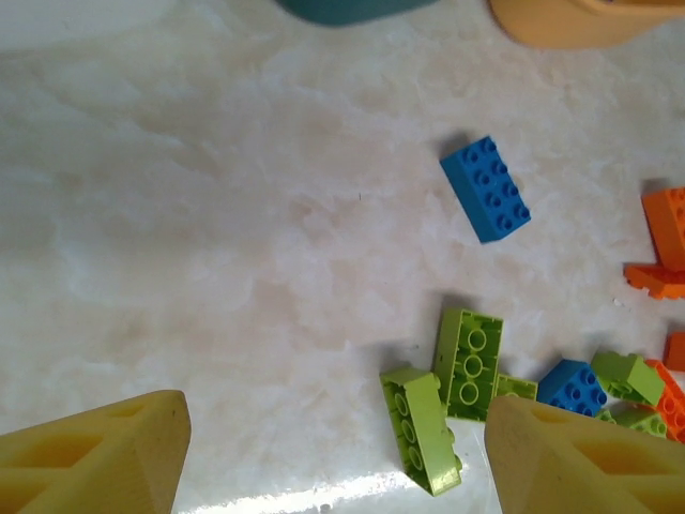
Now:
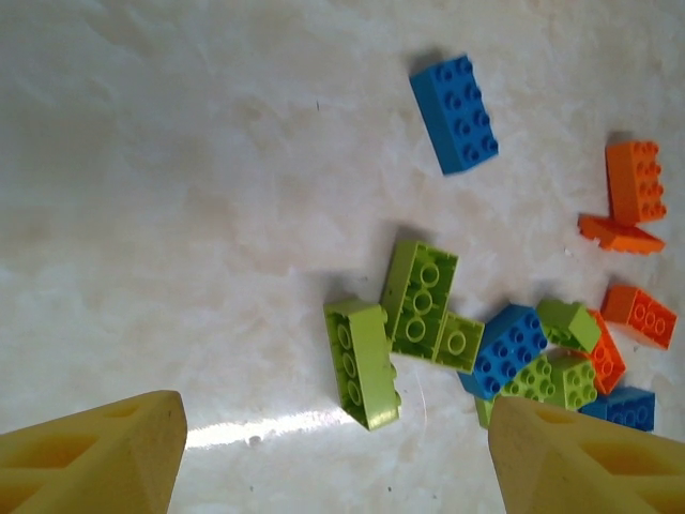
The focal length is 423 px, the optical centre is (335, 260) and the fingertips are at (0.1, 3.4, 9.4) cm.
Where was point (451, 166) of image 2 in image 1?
[487, 235]
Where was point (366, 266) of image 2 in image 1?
[416, 335]
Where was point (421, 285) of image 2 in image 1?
[469, 350]
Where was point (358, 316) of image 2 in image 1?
[412, 384]
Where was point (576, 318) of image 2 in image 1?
[634, 370]
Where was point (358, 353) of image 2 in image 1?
[415, 419]
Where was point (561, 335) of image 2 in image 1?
[622, 389]
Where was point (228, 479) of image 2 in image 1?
out of view
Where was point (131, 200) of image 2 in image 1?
[208, 295]
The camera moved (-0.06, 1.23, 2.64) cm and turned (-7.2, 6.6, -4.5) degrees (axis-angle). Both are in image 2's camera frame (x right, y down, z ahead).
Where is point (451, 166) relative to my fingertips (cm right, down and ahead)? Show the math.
Match in image 1: (487, 235)
Lens distortion: small
Without the rotation = (487, 235) rotated by (7.2, -6.6, 4.5) degrees = (439, 193)
Shift in y = 193 - 166 = 27 px
Pixels from centre = 193 - 260 = -67 px
Depth = (focal length × move down - pixels from centre × move ahead) / shift = (423 × 1.23 - (-67) × 2.64) / 27 = (520.29 - (-176.88)) / 27 = 697.17 / 27 = 25.8 cm
Right of the camera = (x - centre x) × depth / focal length = (451 - 335) × 25.8 / 423 = 7.1 cm
Down from the camera = (y - centre y) × depth / focal length = (166 - 260) × 25.8 / 423 = -5.7 cm
From the fingertips = (right, down, depth) - fingertips = (7.1, -5.7, 25.8) - (0.1, 3.4, 9.4) = (7.0, -9.1, 16.4) cm
Between the fingers? no
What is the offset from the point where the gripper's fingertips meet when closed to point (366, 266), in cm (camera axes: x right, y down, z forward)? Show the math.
Match in image 1: (416, 335)
Lens distortion: small, but the shift is too small to rely on once the turn is undone
Depth by eye ≈ 24.7 cm
Right of the camera = (x - centre x) × depth / focal length = (366 - 335) × 24.7 / 423 = 1.8 cm
Down from the camera = (y - centre y) × depth / focal length = (266 - 260) × 24.7 / 423 = 0.4 cm
From the fingertips = (right, down, depth) - fingertips = (1.8, 0.4, 24.7) - (0.1, 3.4, 9.4) = (1.7, -3.0, 15.3) cm
Between the fingers? no
